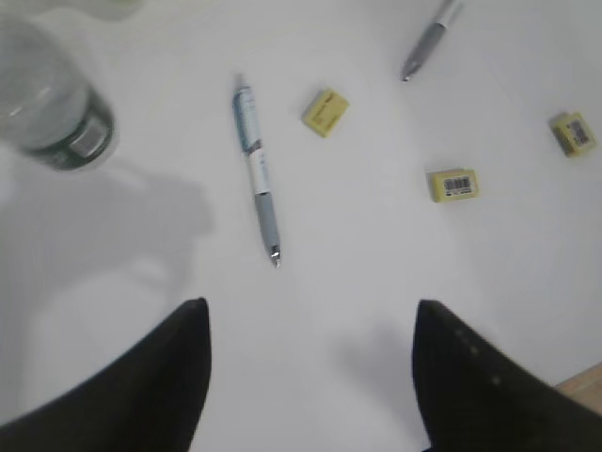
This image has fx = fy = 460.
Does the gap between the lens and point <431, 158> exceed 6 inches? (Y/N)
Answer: Y
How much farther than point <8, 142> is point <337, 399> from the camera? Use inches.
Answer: That's about 3 inches.
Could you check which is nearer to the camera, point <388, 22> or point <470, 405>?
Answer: Point <470, 405> is closer.
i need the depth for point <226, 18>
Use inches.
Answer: It's 14 inches away.
